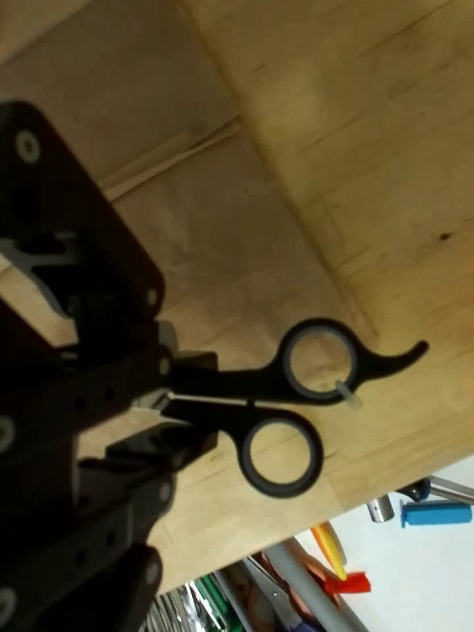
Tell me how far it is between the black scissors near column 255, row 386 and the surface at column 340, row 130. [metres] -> ~0.127 metres
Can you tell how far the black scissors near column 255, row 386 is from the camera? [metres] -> ~0.163 metres
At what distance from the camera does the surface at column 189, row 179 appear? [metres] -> ~0.226 metres
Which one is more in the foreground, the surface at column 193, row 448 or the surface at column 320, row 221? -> the surface at column 193, row 448
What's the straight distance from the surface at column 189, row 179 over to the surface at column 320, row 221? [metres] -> ~0.064 metres
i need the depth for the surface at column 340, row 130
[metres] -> ~0.217 metres
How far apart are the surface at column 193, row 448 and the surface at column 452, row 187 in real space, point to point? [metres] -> ~0.160 metres
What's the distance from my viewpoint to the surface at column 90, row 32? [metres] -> ~0.225 metres
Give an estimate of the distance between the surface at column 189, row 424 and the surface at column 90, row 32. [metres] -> ~0.187 metres
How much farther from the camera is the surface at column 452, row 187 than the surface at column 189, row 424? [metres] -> ~0.046 metres
